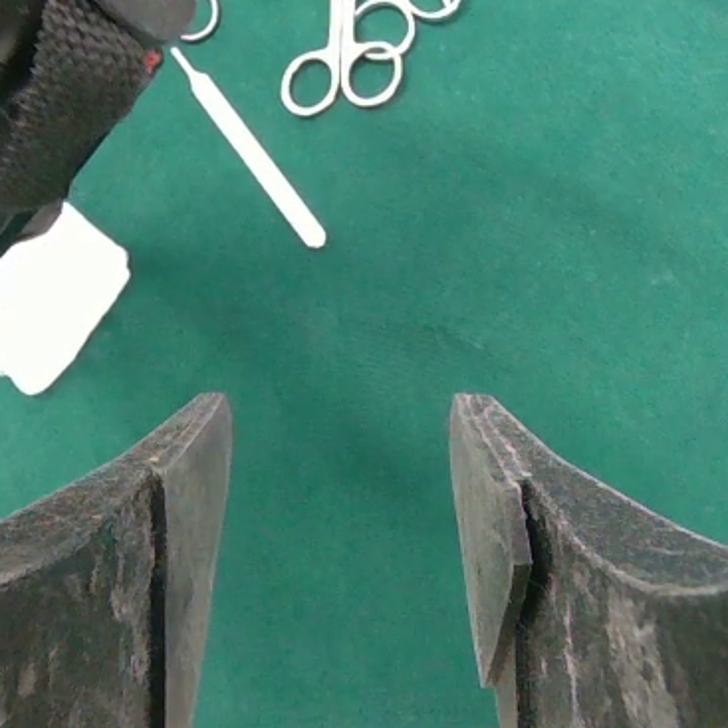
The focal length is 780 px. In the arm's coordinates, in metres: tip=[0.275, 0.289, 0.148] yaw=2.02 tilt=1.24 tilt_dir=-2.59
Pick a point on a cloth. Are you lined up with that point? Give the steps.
Cloth: at (673, 201)
Going straight down, the gripper lands at: (455, 488)
Offset right in the picture ≈ 0.083 m
Offset up in the picture ≈ 0.093 m
Picture right, in the arm's axes = (cos(yaw), sin(yaw)) = (cos(2.02), sin(2.02)) = (-0.434, 0.901)
Picture up, in the arm's axes = (-sin(yaw), cos(yaw)) = (-0.901, -0.434)
Move = offset right × picture right + offset up × picture up = 0.083 × (-0.434, 0.901) + 0.093 × (-0.901, -0.434) = (-0.120, 0.034) m
Goal = tip + move = (0.275, 0.289) + (-0.120, 0.034) = (0.155, 0.323) m
Length of the move = √((-0.120)² + 0.034²) = 0.125 m
Lined up (within 0.02 m)? 0.125 ≥ 0.02, so no
